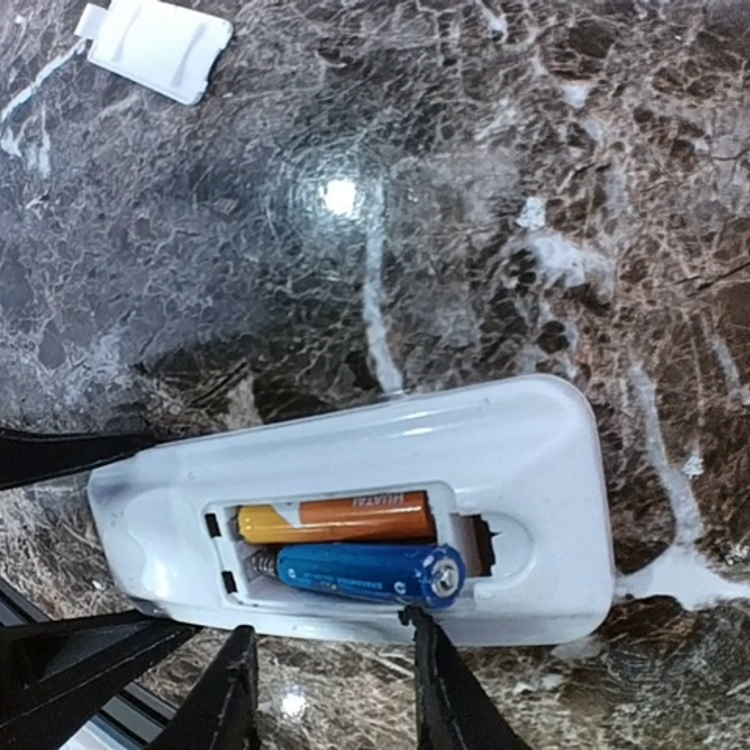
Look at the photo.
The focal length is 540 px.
If the orange-red battery @ (385, 516) were nudged slightly rightward in the image, would it get farther sideways from the white strip @ (64, 58)? Answer in JSON.
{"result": "yes"}
Suppose the frame gets spun around a half turn. Would the orange-red battery @ (385, 516) then be to the right or left of the white strip @ (64, 58)? Answer in JSON.
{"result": "left"}
Pulled directly away from the camera, would the white strip @ (64, 58) lead the way ahead of the orange-red battery @ (385, 516)? Answer in JSON.
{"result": "yes"}
In a depth visualization where nearer surfaces are drawn brighter, which would appear brighter, the orange-red battery @ (385, 516) or the white strip @ (64, 58)? Answer in JSON.
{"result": "the orange-red battery"}
